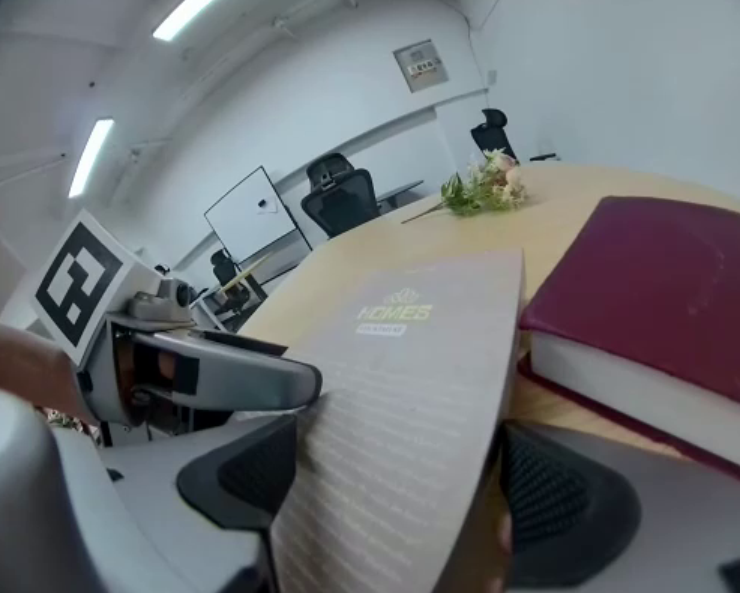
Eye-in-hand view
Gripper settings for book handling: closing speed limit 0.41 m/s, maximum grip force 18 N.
Which has the lower depth value, the flower sprig at (485,183) or the spot at (505,370)? Answer: the spot at (505,370)
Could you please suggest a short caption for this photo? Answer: A gripper reaches around a book on a wooden table in an office.
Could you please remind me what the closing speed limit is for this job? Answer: The closing speed limit is 0.41 m/s.
the depth at the spot at (210,270)? Answer: ~12 ft
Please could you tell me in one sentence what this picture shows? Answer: It shows a wide-angle, tilted view of a gripper at a light wooden table holding two books and some flowers, in a white-walled room with office chairs.
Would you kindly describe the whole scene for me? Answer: A gripper with dark textured pads is positioned around a grey-brown book with printed text on a light wooden table, next to a thick maroon book. A sprig of pale flowers with green leaves lies further back on the table. Beyond it are black office chairs, a whiteboard and white walls, with strip lights on the ceiling.
From where the camera stands, is the spot at (418,152) or the spot at (273,243) closer? Answer: the spot at (418,152)
